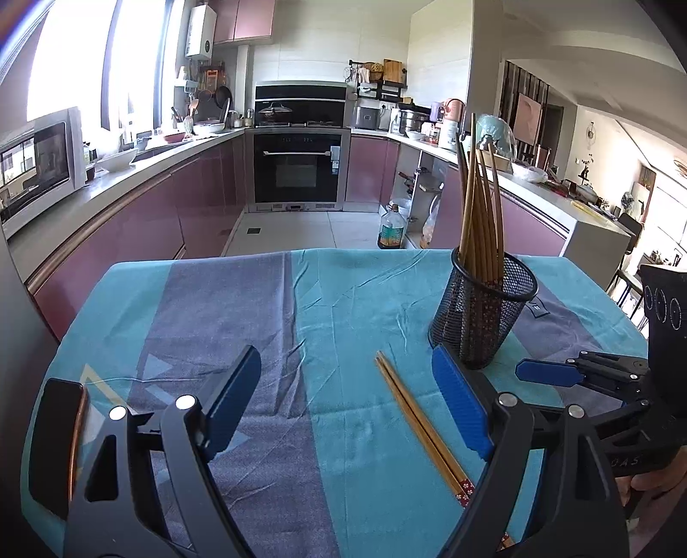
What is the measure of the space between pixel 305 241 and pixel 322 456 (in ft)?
6.040

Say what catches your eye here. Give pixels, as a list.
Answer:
- phone [57,446]

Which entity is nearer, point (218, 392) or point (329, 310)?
point (218, 392)

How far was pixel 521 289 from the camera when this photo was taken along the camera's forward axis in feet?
0.702

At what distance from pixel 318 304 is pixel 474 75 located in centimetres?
192.0

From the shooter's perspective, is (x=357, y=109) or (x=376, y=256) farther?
(x=357, y=109)

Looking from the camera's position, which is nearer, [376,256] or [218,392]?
[218,392]

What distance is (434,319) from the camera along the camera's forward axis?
26.4 cm

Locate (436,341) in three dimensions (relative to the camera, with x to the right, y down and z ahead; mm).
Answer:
(91, 65, 251)

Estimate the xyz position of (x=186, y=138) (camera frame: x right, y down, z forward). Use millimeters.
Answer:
(-1046, -909, 1327)

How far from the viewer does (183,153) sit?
33.23 inches

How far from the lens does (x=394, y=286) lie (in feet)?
1.092

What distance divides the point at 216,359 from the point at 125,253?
0.570 m

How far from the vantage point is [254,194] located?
221.5 centimetres

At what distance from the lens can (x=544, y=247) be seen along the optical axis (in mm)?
670

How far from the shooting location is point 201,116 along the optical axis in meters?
1.879

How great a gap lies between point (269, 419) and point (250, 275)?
0.614ft

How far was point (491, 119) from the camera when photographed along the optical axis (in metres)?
1.277
